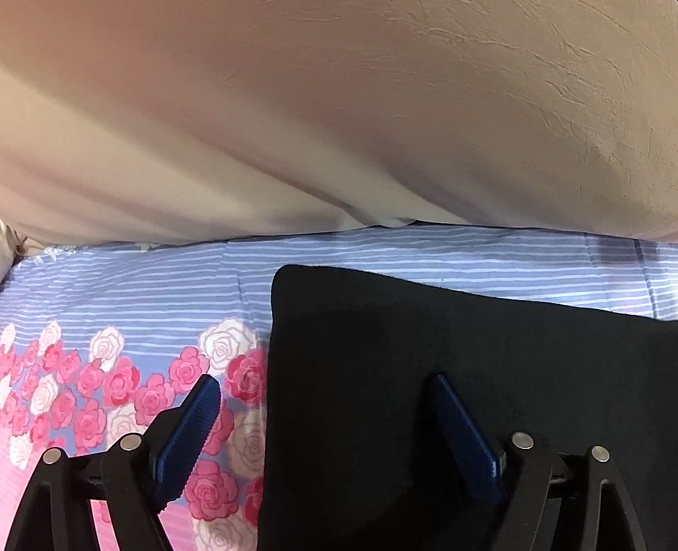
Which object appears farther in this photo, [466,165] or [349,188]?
[349,188]

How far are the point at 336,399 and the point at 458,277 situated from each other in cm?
11.4

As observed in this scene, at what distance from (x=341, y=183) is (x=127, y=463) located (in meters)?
0.171

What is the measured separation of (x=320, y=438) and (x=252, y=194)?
0.153 meters

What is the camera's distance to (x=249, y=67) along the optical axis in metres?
0.103

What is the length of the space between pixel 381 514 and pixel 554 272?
0.192 m

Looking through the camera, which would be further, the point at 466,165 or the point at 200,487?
the point at 466,165

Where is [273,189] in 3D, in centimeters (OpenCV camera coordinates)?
(-4.2, -5.6, 19.1)

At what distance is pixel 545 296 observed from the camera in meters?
0.173

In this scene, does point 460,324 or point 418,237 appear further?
point 418,237

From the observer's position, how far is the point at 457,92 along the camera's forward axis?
0.102 metres

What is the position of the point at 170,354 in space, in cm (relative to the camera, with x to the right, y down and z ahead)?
(-10.7, 4.9, 17.0)

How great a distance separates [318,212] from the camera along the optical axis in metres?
0.210

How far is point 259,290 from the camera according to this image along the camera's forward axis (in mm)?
198

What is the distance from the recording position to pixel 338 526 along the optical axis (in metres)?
0.092

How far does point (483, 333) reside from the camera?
141 mm

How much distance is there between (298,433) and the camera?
11.8cm
